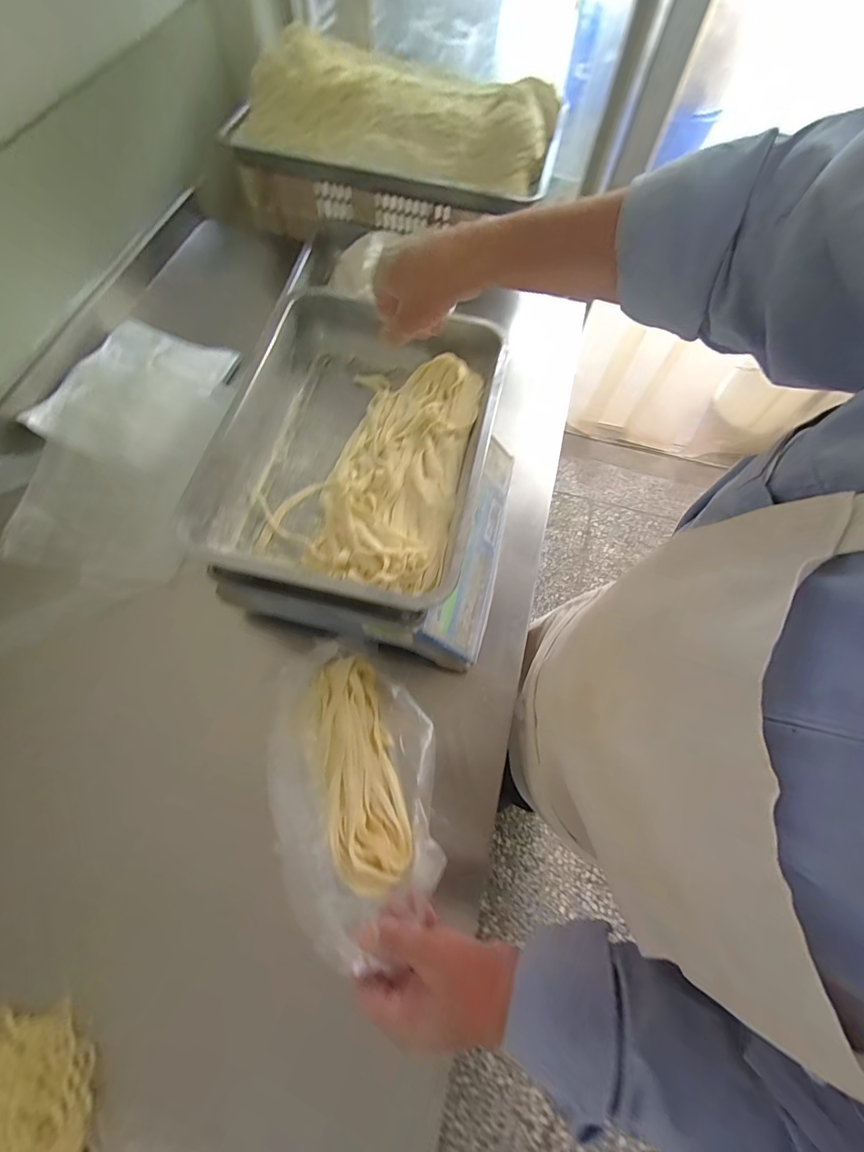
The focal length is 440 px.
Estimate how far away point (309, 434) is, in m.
0.47
